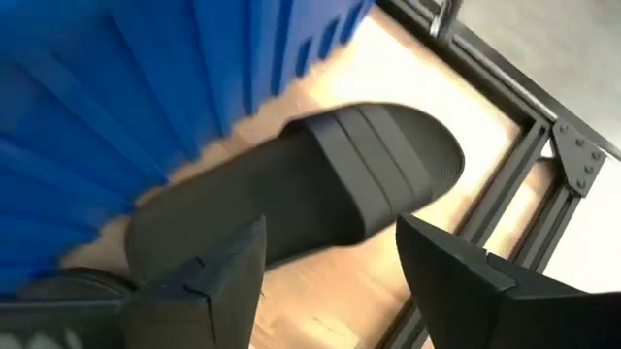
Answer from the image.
Which sits closer to the camera, pixel (109, 71) or pixel (619, 272), in this frame? -> Pixel (109, 71)
Q: distance between pixel (619, 272) and pixel (321, 59) in mm? -> 337 mm
Give the depth of pixel (29, 288) relative to the camera. Report lengths in mm. -> 193 mm
Pixel (321, 59) and pixel (48, 36): which of them is farther from the lens? -> Pixel (321, 59)
